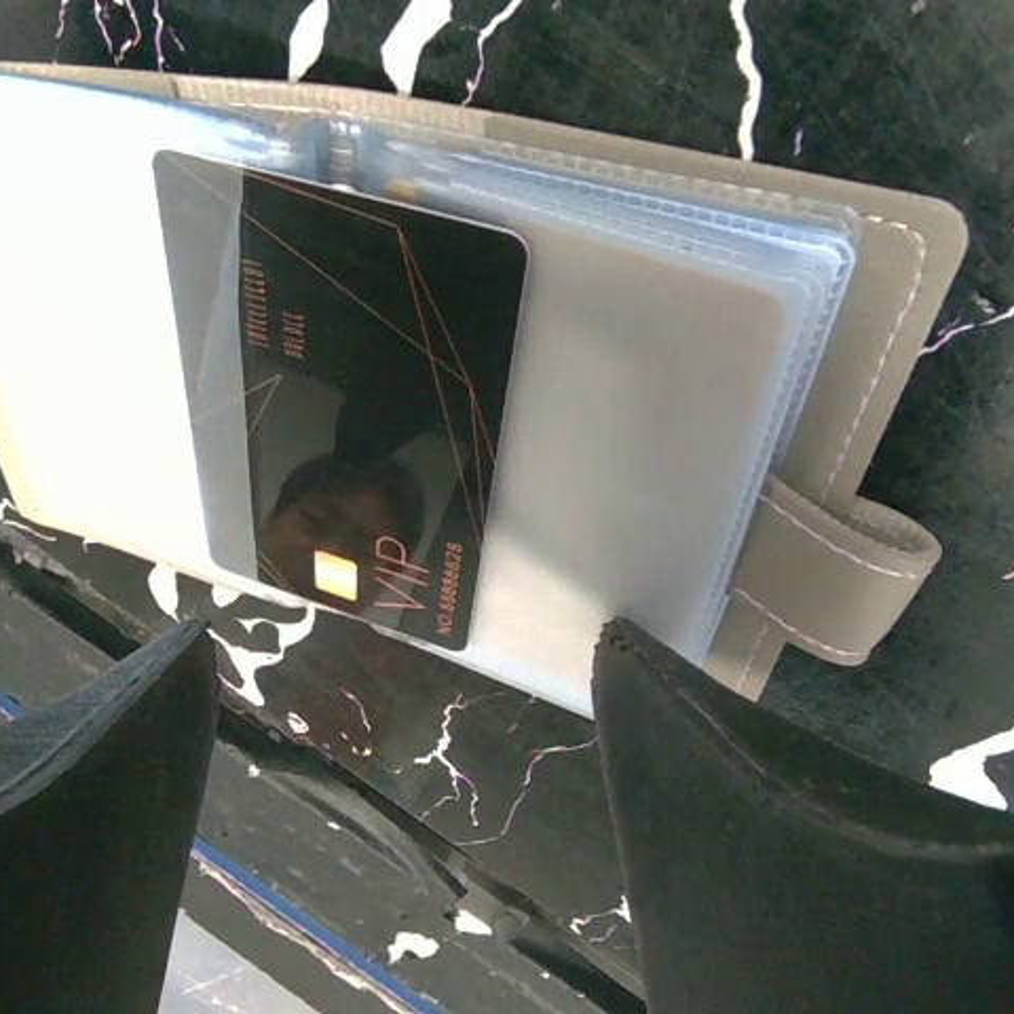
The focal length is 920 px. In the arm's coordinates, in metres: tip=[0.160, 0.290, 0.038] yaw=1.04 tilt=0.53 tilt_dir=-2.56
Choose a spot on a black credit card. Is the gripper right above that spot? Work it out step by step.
Black credit card: pixel (349, 294)
Where the gripper would land: (439, 586)
Offset right in the picture ≈ -0.012 m
Offset up in the picture ≈ 0.053 m
Picture right, in the arm's axes = (cos(yaw), sin(yaw)) = (cos(1.04), sin(1.04)) = (0.506, 0.862)
Picture up, in the arm's axes = (-sin(yaw), cos(yaw)) = (-0.862, 0.506)
Move = offset right × picture right + offset up × picture up = -0.012 × (0.506, 0.862) + 0.053 × (-0.862, 0.506) = (-0.052, 0.016) m
Target = tip + move = (0.160, 0.290) + (-0.052, 0.016) = (0.108, 0.306) m
Length of the move = √((-0.052)² + 0.016²) = 0.054 m
Lined up (within 0.02 m)? 0.054 ≥ 0.02, so no
